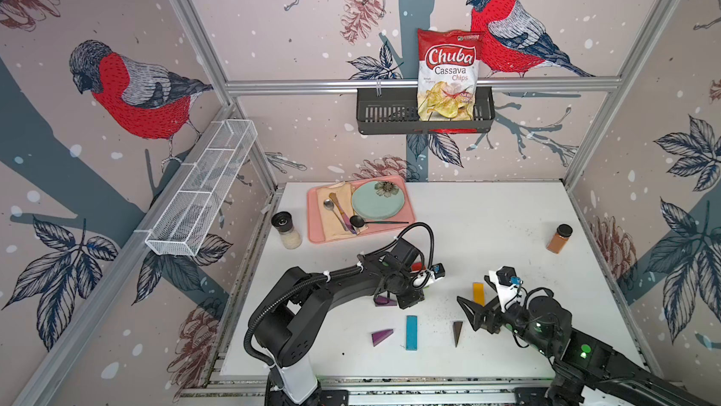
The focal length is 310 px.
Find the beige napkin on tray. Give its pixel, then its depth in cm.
(333, 230), 107.8 cm
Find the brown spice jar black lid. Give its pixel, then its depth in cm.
(555, 244), 99.1 cm
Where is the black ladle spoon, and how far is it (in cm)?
(356, 221), 108.8 cm
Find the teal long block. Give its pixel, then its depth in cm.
(411, 321), 87.7 cm
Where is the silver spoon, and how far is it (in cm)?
(329, 203), 114.5 cm
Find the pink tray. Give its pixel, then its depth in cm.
(348, 207), 113.8 cm
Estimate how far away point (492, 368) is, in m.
0.822
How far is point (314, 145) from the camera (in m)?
1.140
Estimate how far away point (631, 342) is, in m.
0.849
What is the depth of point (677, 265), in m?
0.786
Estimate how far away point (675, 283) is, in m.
0.795
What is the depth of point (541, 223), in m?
1.109
